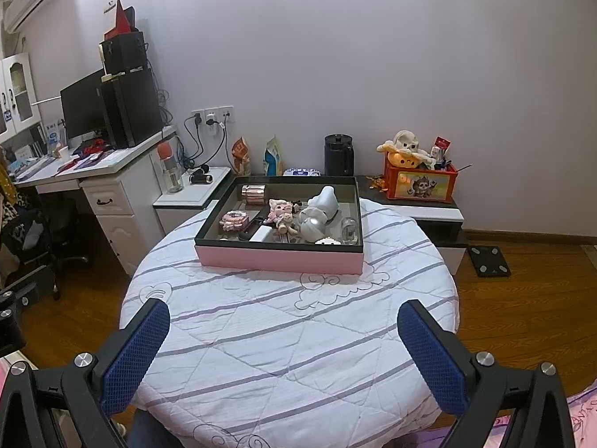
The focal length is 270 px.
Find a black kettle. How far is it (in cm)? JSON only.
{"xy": [338, 155], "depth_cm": 119.9}
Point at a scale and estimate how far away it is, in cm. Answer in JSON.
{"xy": [487, 260], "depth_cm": 126.7}
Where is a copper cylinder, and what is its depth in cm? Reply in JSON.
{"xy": [253, 194], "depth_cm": 60.2}
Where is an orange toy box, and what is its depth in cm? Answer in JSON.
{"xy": [419, 183], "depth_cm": 109.3}
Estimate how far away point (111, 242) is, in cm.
128.7
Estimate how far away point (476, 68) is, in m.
0.901
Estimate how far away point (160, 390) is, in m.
0.285
